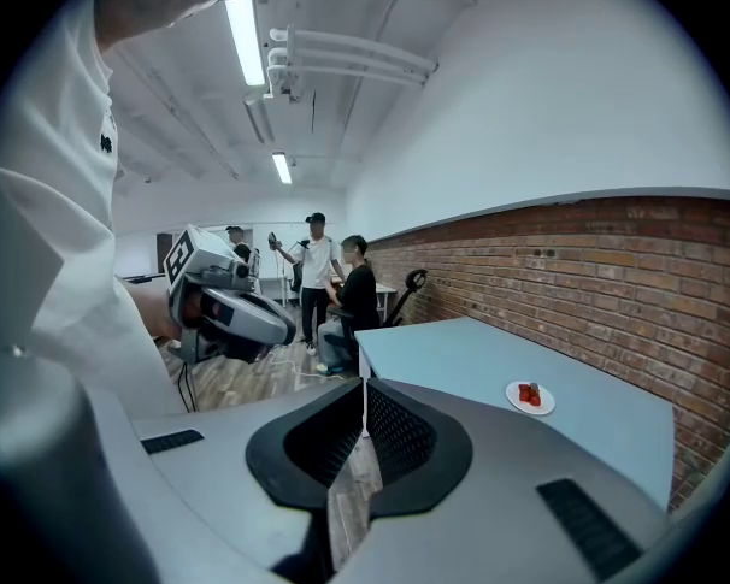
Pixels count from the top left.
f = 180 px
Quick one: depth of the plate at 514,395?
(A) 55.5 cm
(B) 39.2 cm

B

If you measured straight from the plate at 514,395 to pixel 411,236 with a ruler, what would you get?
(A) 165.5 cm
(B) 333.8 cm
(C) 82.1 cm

A

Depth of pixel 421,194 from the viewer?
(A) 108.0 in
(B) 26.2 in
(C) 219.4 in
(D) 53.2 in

D

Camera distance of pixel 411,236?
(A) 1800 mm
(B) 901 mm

A

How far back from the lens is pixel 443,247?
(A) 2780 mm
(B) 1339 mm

B

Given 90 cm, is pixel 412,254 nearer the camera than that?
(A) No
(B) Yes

A

